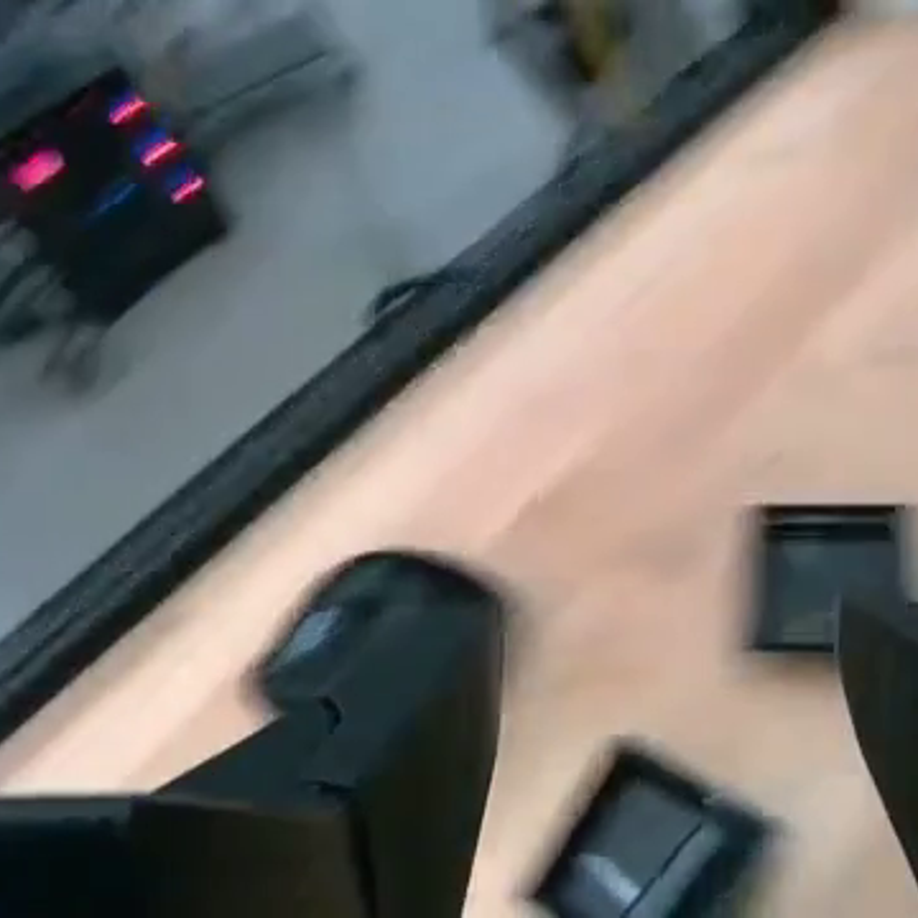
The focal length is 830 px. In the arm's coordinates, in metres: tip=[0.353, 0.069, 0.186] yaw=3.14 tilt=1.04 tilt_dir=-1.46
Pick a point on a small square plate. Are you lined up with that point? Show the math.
Small square plate: at (824, 544)
Spot straight below the gripper: (737, 916)
Error right in the image ≈ 0.049 m
Error up in the image ≈ 0.128 m
Image right, in the arm's axes = (cos(yaw), sin(yaw)) = (cos(3.14), sin(3.14)) = (-1.000, 0.002)
Image up, in the arm's axes = (-sin(yaw), cos(yaw)) = (-0.002, -1.000)
Move = error right * image right + error up * image up = 0.049 * (-1.000, 0.002) + 0.128 * (-0.002, -1.000) = (-0.049, -0.128) m
Goal = tip + move = (0.353, 0.069) + (-0.049, -0.128) = (0.304, -0.059) m
Length of the move = sqrt((-0.049)^2 + (-0.128)^2) = 0.137 m
Lined up (within 0.02 m)? 0.137 >= 0.02, so no
